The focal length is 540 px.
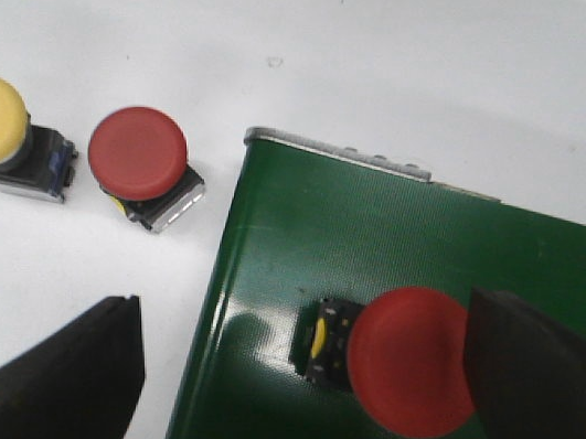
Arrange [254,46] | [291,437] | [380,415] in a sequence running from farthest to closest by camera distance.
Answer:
[254,46] → [291,437] → [380,415]

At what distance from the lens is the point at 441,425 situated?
139mm

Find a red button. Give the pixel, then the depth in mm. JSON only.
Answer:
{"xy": [403, 359], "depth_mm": 142}

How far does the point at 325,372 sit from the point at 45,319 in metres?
0.154

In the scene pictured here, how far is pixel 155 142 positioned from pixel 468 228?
134mm

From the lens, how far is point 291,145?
0.226 metres

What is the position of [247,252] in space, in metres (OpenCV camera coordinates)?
(-0.018, 0.013, 0.219)

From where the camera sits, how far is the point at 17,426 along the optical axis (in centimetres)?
7.1

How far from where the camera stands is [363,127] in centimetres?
30.7

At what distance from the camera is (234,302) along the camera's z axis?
0.215 m

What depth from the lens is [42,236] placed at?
0.279 m

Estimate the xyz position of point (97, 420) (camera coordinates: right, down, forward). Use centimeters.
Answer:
(-3.3, 3.4, 9.3)

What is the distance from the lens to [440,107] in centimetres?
31.3

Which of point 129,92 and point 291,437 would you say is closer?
point 291,437

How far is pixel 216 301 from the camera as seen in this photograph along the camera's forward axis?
0.215 metres

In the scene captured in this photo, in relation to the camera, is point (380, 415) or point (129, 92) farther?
point (129, 92)

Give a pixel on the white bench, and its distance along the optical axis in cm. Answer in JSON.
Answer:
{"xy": [392, 63], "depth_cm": 31.5}

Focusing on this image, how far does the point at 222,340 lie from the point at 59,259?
0.380 feet

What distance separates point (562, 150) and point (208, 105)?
207mm
